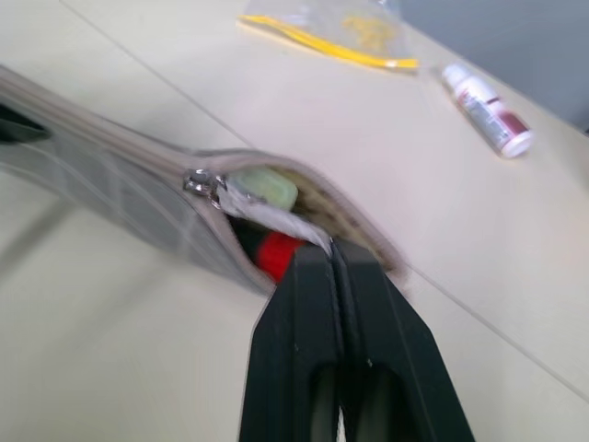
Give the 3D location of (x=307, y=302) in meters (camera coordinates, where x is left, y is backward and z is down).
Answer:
(-0.003, -0.066, 0.015)

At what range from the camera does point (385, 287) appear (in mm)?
70

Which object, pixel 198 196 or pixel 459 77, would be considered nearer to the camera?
pixel 198 196

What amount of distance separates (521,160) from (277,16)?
0.354m

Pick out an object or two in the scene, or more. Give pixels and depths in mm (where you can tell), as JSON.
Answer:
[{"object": "red marker", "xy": [272, 254]}, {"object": "metal slider", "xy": [200, 181], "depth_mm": 105}, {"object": "highlighter", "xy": [263, 187]}]

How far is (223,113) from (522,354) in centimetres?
32.8

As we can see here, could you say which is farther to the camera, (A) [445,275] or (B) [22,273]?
(A) [445,275]

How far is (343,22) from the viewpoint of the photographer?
49.7 cm

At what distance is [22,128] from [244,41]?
1.114 feet

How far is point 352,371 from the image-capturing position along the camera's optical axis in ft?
0.200

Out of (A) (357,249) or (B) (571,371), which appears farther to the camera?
(B) (571,371)

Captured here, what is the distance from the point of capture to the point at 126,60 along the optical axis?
13.65 inches

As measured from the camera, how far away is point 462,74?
463 millimetres

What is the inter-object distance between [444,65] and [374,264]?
1.786ft

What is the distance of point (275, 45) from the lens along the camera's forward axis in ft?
1.424

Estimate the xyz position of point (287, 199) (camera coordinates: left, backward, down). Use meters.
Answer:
(0.001, -0.112, -0.007)

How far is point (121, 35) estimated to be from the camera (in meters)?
0.364

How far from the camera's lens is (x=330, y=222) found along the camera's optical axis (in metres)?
0.120
